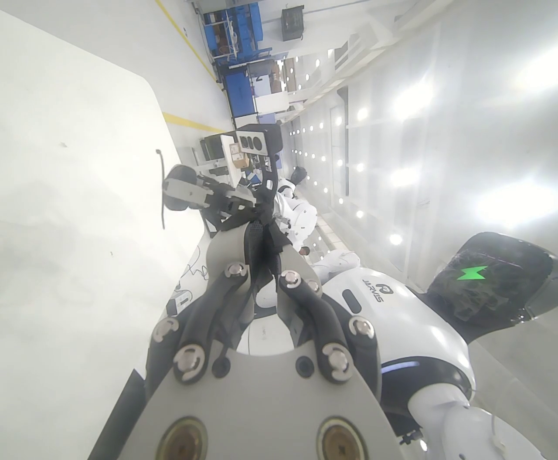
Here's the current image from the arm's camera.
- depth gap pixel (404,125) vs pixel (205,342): 4.14 m
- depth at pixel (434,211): 3.96 m
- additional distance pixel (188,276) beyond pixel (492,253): 1.64 m
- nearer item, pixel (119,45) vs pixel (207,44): pixel (119,45)
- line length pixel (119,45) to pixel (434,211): 5.31 m
